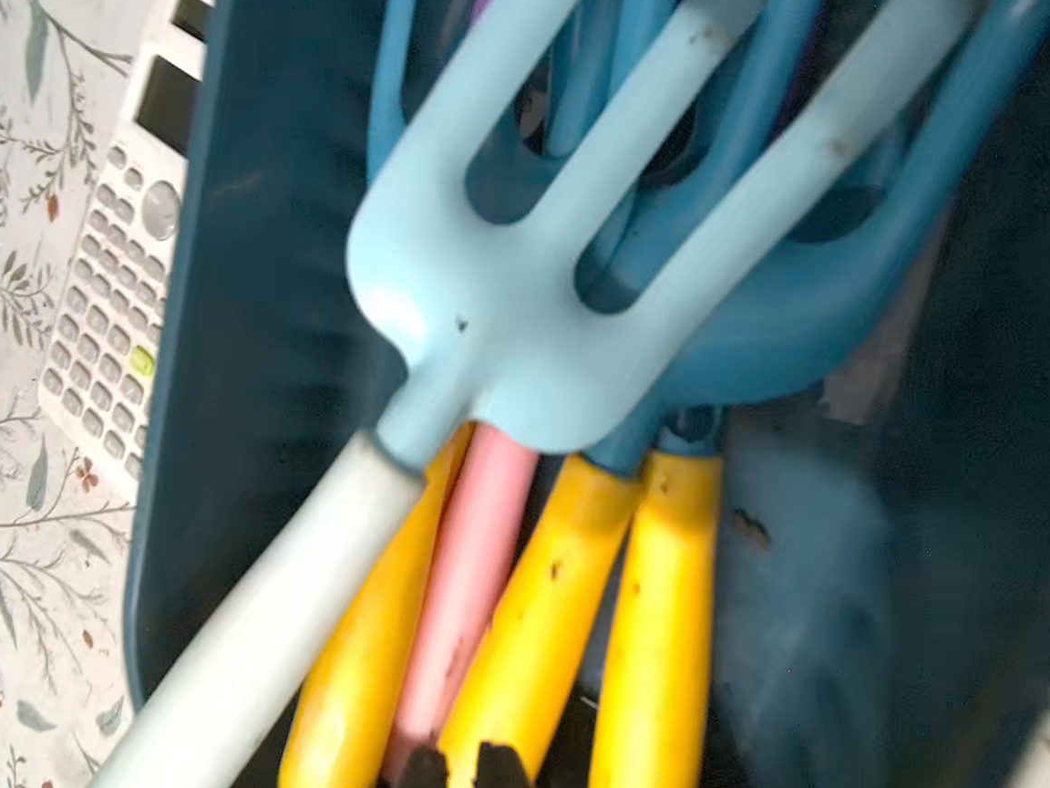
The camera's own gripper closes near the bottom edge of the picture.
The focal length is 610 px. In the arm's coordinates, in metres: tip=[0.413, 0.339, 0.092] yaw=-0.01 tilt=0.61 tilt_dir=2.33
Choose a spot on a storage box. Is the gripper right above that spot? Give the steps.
Storage box: pixel (186, 317)
Spot straight below the gripper: (563, 663)
Error right in the picture ≈ -0.081 m
Error up in the picture ≈ 0.072 m
Picture right, in the arm's axes = (cos(yaw), sin(yaw)) = (cos(-0.01), sin(-0.01)) = (1.000, -0.010)
Picture up, in the arm's axes = (-sin(yaw), cos(yaw)) = (0.010, 1.000)
Move = error right * picture right + error up * picture up = -0.081 * (1.000, -0.010) + 0.072 * (0.010, 1.000) = (-0.080, 0.073) m
Goal = tip + move = (0.413, 0.339) + (-0.080, 0.073) = (0.333, 0.412) m
Distance to move = sqrt((-0.080)^2 + 0.073^2) = 0.108 m
Lined up (within 0.02 m)? 0.108 >= 0.02, so no
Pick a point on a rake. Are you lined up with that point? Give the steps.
Rake: pixel (471, 309)
Spot straight below the gripper: (563, 663)
Error right in the picture ≈ -0.007 m
Error up in the picture ≈ 0.069 m
Picture right, in the arm's axes = (cos(yaw), sin(yaw)) = (cos(-0.01), sin(-0.01)) = (1.000, -0.010)
Picture up, in the arm's axes = (-sin(yaw), cos(yaw)) = (0.010, 1.000)
Move = error right * picture right + error up * picture up = -0.007 * (1.000, -0.010) + 0.069 * (0.010, 1.000) = (-0.006, 0.069) m
Goal = tip + move = (0.413, 0.339) + (-0.006, 0.069) = (0.407, 0.408) m
Distance to move = sqrt((-0.006)^2 + 0.069^2) = 0.069 m
Lined up (within 0.02 m)? 0.069 >= 0.02, so no
